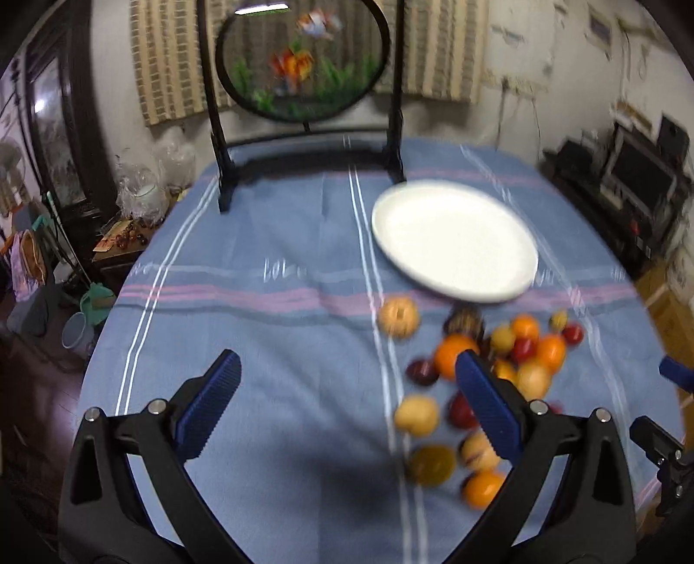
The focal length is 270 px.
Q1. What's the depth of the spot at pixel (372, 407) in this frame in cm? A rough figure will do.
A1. ~23 centimetres

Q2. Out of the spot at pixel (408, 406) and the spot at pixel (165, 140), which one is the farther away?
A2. the spot at pixel (165, 140)

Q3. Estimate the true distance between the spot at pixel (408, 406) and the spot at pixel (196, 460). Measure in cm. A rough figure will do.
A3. ~21 centimetres

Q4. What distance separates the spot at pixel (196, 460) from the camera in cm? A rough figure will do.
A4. ~18 centimetres

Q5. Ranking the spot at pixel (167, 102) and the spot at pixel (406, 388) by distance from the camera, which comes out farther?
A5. the spot at pixel (167, 102)

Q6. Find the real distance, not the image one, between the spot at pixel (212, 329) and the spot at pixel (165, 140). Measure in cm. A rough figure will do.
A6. ~123 centimetres

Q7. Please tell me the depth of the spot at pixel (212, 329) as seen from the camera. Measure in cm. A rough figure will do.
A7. ~27 centimetres

